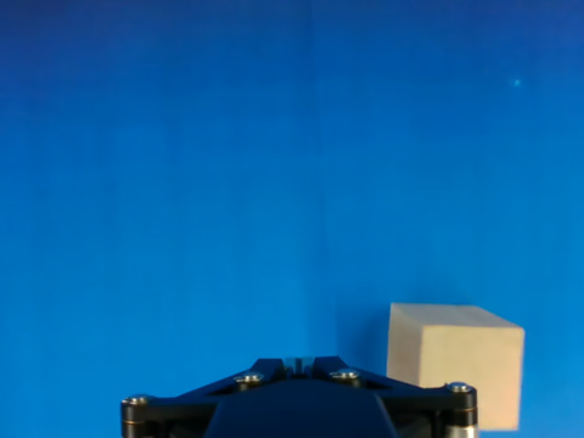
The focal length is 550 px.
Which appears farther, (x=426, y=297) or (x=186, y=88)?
(x=426, y=297)

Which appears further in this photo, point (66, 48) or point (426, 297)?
point (426, 297)

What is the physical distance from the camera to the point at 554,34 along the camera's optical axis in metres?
0.365

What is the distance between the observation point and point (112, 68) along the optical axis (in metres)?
0.334

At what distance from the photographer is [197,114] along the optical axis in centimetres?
34.1

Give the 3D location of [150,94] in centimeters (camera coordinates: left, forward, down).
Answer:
(8.6, 33.7, -7.6)

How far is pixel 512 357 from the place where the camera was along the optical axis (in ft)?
1.012

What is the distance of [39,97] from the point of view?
1.083 feet

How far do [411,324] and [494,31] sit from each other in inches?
7.84

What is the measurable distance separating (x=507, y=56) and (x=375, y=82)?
91mm

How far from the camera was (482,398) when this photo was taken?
308 millimetres

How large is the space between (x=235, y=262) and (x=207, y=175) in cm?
5.7

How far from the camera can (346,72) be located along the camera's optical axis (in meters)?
0.351

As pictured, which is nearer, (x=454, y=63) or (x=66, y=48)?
(x=66, y=48)

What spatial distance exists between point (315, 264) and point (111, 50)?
180mm

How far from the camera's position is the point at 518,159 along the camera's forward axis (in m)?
0.367

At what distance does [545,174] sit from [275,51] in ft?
0.649

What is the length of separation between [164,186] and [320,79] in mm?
119

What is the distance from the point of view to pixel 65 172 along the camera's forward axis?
334 millimetres

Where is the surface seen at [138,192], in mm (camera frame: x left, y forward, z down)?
(94, 339, -16)

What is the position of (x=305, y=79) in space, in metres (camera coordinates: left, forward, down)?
(-0.009, 0.348, -0.088)
